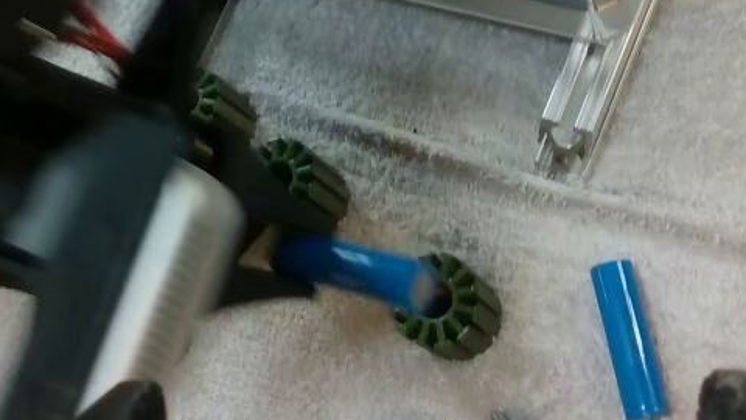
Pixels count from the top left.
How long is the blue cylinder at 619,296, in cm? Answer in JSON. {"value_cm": 6.5}
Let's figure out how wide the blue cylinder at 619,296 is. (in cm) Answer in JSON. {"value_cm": 1.8}
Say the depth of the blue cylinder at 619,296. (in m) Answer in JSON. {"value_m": 0.397}
